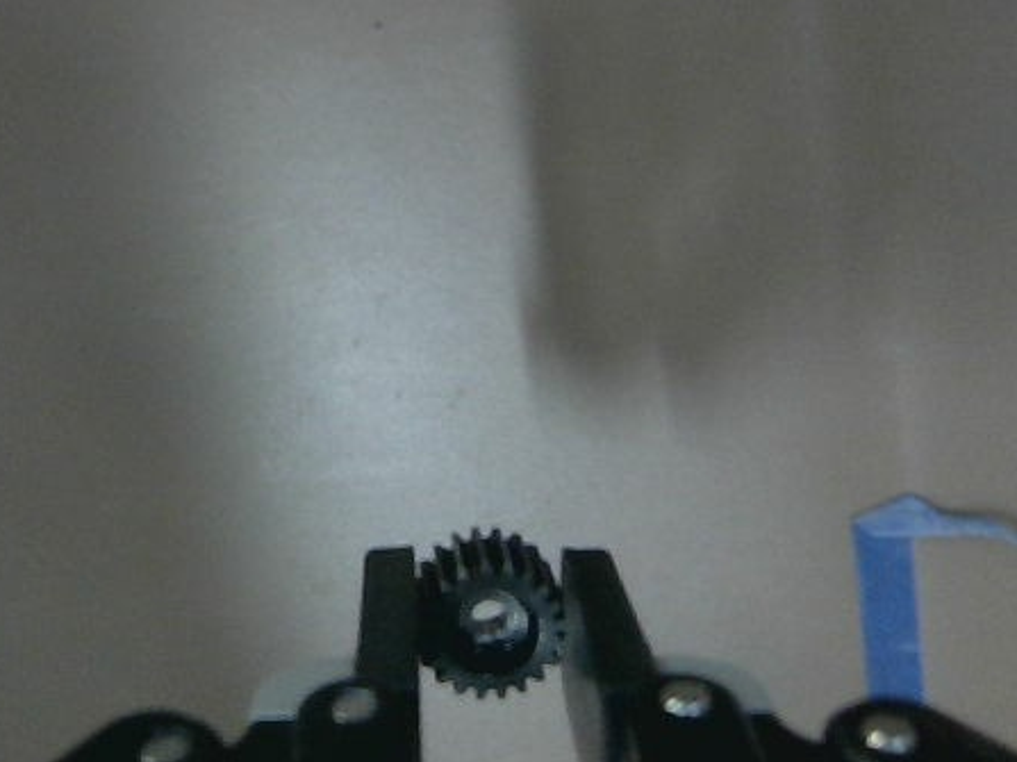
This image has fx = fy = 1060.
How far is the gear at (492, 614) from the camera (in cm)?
14.7
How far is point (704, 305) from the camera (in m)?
0.19
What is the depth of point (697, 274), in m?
0.19
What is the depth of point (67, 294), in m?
0.21
